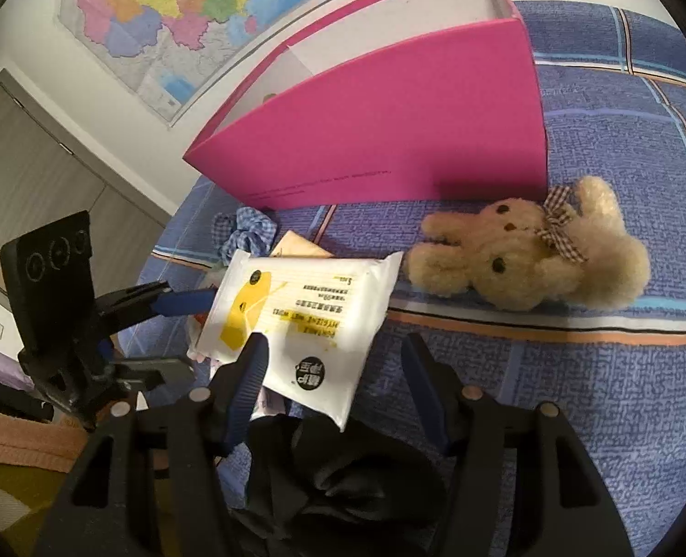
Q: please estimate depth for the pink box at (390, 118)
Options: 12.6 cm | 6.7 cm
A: 12.6 cm
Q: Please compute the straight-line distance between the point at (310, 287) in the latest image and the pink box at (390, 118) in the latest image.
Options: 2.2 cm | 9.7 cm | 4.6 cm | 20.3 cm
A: 9.7 cm
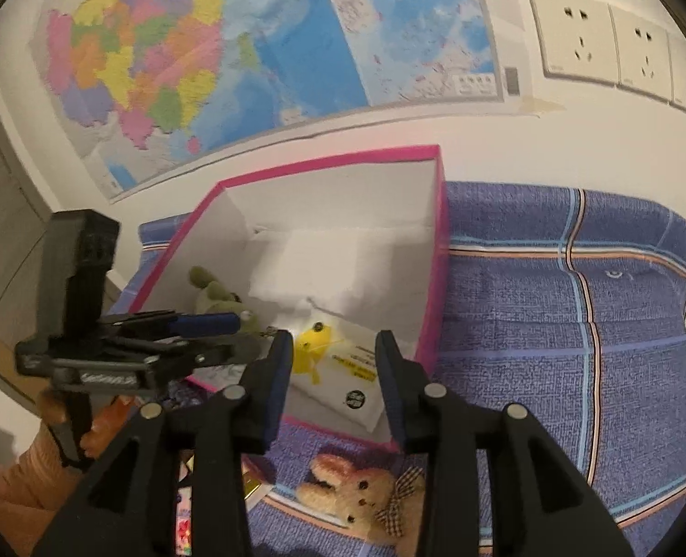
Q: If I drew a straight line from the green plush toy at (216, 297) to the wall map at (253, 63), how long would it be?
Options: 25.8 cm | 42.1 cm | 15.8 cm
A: 25.8 cm
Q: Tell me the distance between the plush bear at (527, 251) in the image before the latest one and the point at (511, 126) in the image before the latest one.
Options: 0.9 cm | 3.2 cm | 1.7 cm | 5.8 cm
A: 5.8 cm
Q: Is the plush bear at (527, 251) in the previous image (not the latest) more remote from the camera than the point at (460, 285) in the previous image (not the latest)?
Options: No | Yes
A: No
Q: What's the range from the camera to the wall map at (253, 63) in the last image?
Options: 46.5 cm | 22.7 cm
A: 22.7 cm
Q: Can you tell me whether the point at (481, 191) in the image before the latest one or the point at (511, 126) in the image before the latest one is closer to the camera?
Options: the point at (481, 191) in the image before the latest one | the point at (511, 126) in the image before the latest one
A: the point at (511, 126) in the image before the latest one
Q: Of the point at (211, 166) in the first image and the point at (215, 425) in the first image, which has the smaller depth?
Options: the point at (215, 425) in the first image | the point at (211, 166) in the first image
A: the point at (215, 425) in the first image
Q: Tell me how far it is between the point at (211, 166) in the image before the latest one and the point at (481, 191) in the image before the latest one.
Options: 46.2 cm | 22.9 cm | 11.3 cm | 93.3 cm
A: 22.9 cm
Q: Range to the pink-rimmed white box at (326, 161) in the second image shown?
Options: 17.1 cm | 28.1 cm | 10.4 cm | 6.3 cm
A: 28.1 cm
